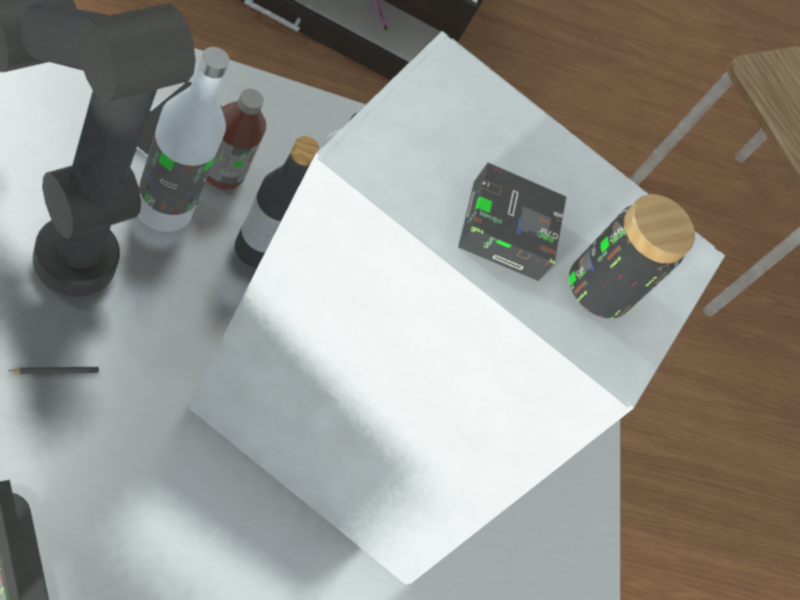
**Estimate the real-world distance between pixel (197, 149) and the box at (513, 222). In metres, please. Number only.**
0.51

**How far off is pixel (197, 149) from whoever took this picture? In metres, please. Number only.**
1.37

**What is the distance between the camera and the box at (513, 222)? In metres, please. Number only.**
0.99

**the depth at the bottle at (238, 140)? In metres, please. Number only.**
1.49

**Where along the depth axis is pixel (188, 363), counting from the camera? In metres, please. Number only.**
1.44

